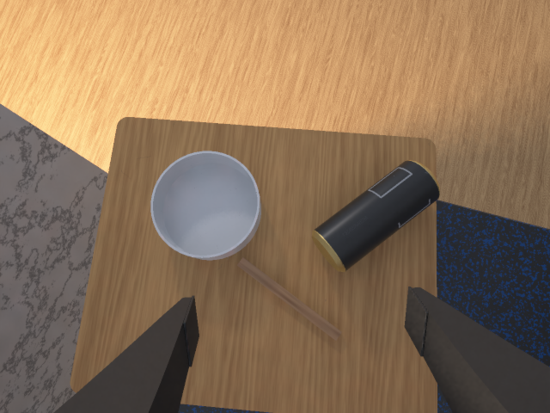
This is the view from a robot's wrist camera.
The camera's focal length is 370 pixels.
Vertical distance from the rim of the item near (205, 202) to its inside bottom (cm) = 3.4
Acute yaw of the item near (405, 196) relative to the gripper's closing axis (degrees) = 34
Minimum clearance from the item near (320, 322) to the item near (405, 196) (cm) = 4.9
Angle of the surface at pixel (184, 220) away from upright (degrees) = 90
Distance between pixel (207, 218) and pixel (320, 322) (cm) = 16.5
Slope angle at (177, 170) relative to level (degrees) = 89
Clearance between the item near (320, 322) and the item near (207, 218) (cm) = 0.9
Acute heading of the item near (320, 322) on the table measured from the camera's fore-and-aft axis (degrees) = 49
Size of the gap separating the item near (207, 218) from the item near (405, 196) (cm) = 5.8
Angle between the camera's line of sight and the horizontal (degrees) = 78
